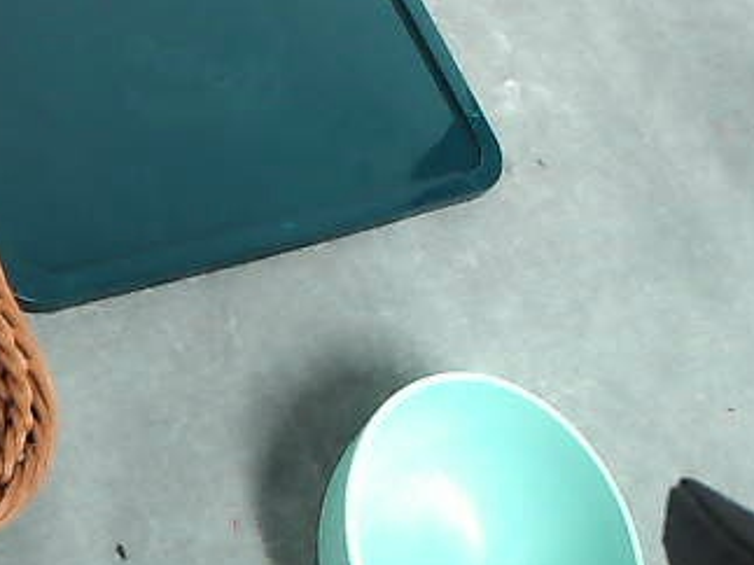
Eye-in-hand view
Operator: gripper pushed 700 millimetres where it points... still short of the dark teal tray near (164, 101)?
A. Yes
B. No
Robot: B. No
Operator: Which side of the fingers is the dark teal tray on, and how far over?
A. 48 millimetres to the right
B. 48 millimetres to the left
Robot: B. 48 millimetres to the left
